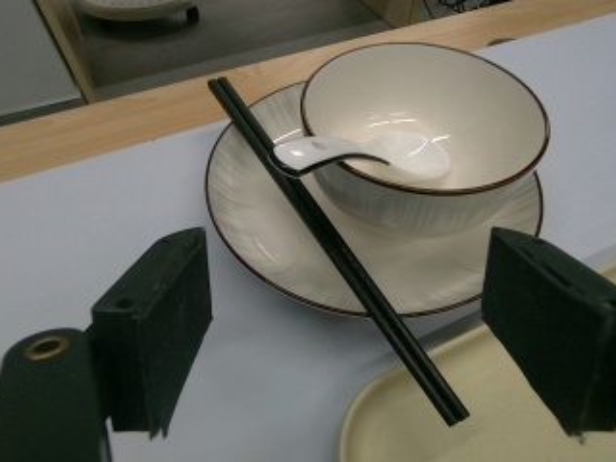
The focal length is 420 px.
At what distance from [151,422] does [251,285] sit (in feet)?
0.50

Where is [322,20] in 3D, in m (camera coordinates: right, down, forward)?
(0.054, -0.798, 1.577)

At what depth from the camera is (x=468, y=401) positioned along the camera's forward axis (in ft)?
0.60

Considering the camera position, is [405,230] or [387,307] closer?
[387,307]

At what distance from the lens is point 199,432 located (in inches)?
6.96

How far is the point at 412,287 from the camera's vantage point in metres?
0.21

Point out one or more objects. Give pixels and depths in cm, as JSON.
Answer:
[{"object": "plate", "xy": [256, 226], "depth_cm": 23.2}, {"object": "bowl", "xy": [424, 126], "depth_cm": 24.3}, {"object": "tray", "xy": [397, 426], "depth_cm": 17.5}, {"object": "black chopsticks", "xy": [333, 243], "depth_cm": 17.7}, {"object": "white spoon", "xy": [359, 151], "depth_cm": 17.8}]

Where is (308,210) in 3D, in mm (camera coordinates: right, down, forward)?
(0, -9, 182)

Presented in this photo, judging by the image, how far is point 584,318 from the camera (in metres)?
0.07

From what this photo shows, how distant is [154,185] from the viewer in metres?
0.27

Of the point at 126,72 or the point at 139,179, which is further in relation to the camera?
the point at 126,72

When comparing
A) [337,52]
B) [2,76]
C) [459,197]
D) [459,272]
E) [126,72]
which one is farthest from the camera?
[126,72]

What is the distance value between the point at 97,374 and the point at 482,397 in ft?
0.55

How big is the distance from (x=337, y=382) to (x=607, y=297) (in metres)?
0.14

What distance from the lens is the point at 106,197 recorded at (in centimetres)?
25.9

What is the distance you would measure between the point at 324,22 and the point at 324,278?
62.31 inches

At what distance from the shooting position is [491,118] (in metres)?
0.22

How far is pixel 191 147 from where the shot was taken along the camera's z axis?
28.7 cm
